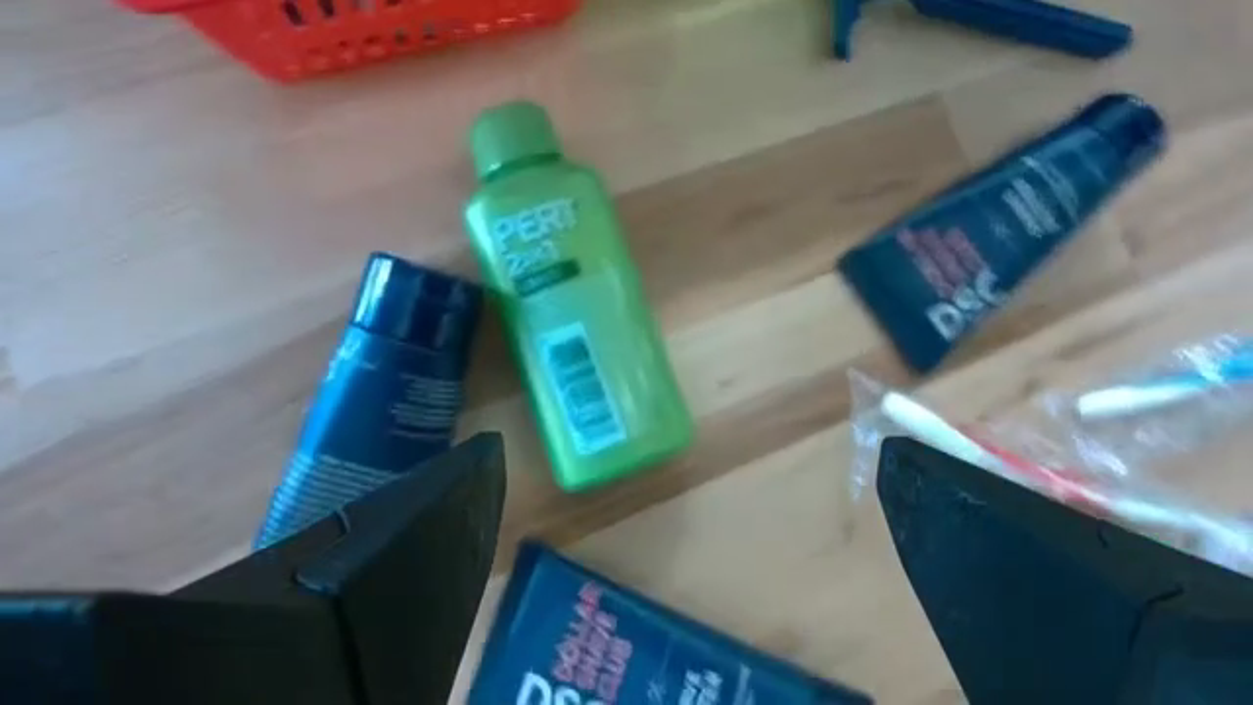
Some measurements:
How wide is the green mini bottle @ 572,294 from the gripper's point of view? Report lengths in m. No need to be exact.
0.04

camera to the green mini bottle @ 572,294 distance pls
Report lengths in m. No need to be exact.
0.15

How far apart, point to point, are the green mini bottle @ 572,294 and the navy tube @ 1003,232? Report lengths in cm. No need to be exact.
13

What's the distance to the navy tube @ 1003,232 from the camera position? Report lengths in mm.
191

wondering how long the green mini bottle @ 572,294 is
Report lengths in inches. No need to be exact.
4

